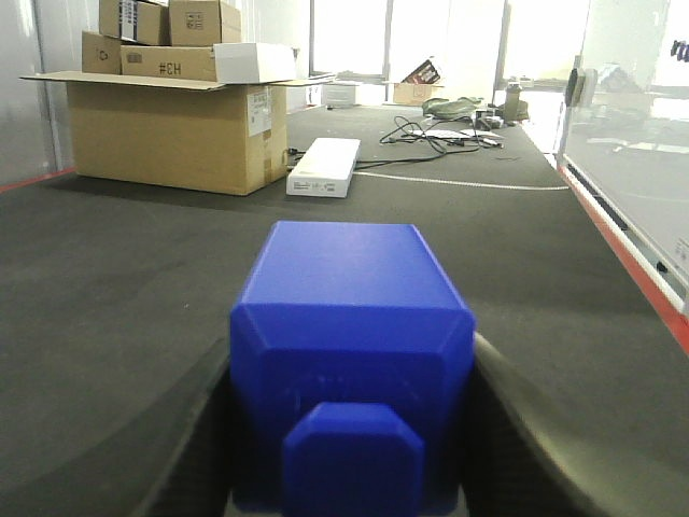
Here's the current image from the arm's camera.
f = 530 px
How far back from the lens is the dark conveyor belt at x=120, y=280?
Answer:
75.7 cm
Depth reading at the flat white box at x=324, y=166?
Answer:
132.2 cm
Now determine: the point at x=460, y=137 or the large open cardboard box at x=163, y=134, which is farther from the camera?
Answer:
the point at x=460, y=137
